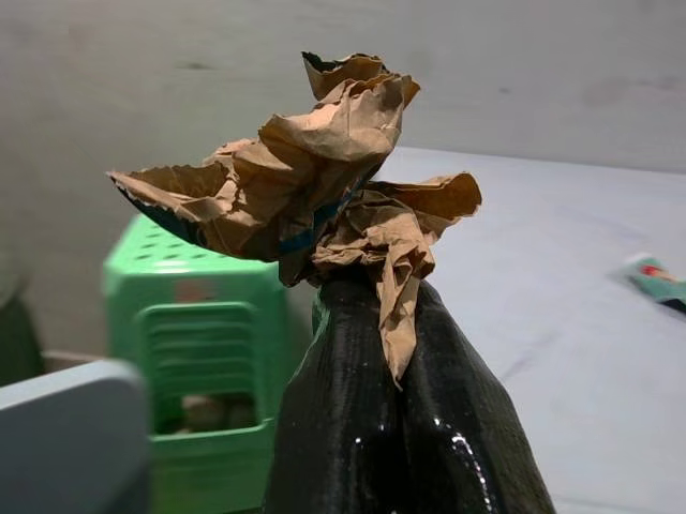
How far off is the surface at x=257, y=43 from the surface at x=497, y=354?
~0.752 m
How far off is the surface at x=382, y=99 from the surface at x=43, y=61?
~0.991 m
How far off is the surface at x=326, y=268 from the surface at x=5, y=167?
~1.103 m
Could you check which is nearer to the camera, the surface at x=43, y=61 or the surface at x=497, y=354?
The surface at x=497, y=354
